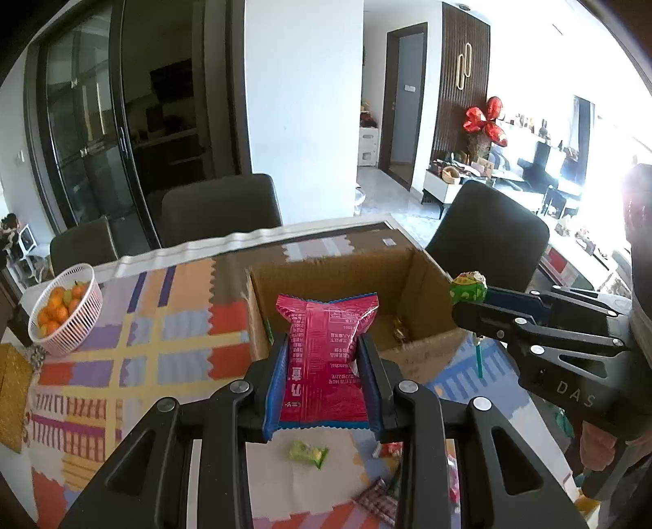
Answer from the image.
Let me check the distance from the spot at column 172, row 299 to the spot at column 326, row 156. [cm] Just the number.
112.3
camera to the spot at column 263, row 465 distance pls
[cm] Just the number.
23.9
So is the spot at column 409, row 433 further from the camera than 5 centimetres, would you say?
yes
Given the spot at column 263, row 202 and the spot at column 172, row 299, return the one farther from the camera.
spot at column 263, row 202
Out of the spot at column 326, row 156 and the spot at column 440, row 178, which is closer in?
spot at column 326, row 156
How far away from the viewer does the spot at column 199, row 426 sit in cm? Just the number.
6.3
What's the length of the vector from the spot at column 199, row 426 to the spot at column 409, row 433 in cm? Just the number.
6.6
